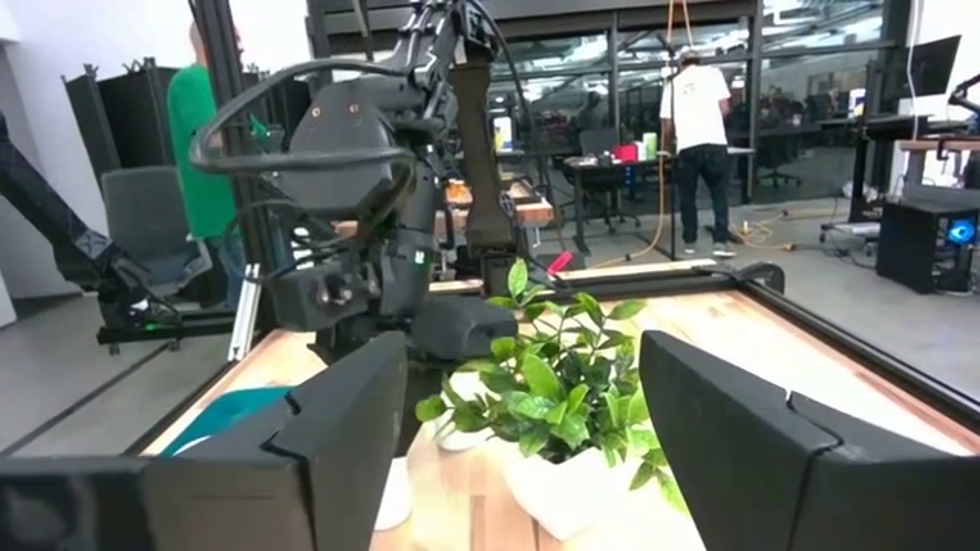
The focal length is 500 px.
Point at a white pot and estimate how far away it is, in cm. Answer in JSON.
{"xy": [567, 492], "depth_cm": 32.4}
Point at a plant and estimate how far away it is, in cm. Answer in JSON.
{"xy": [559, 406], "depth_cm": 29.8}
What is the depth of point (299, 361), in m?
0.654
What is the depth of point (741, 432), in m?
0.073
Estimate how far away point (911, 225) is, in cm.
302.5
